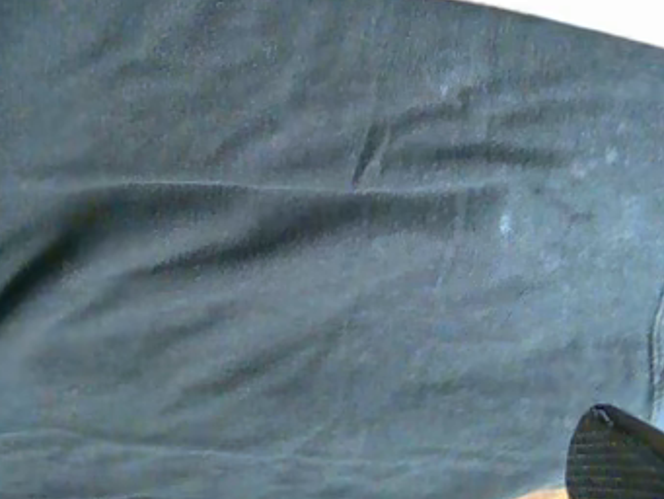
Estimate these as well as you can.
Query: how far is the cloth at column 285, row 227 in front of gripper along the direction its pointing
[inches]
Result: 4.9
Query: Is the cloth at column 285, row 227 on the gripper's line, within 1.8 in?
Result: yes
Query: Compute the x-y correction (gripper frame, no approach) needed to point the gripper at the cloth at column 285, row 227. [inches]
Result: right: 0.1, down: 1.1
